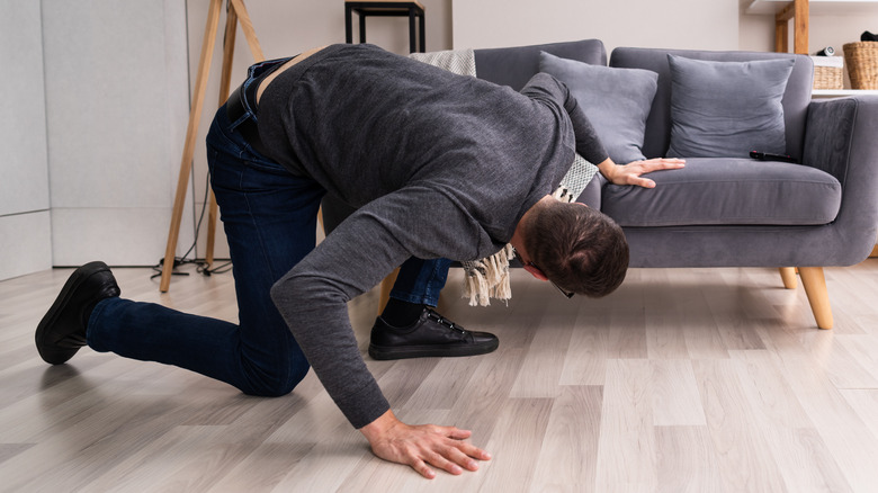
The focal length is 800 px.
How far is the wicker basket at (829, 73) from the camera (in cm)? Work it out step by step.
Edges: (827, 56), (827, 90)
Physical size parallel to the image plane ~ 13.1 cm
Size in pixels = 90 - 56 = 34 px
Depth = focal length * physical size / size in pixels = 800 * 13.1 / 34 = 308.2 cm
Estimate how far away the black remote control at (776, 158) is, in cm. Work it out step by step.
Edges: (749, 154), (798, 161)
Physical size parallel to the image plane ~ 15.0 cm
Size in pixels = sqrt((798 - 749)**2 + (161 - 154)**2) = 49 px
Depth = focal length * physical size / size in pixels = 800 * 15.0 / 49 = 244.9 cm
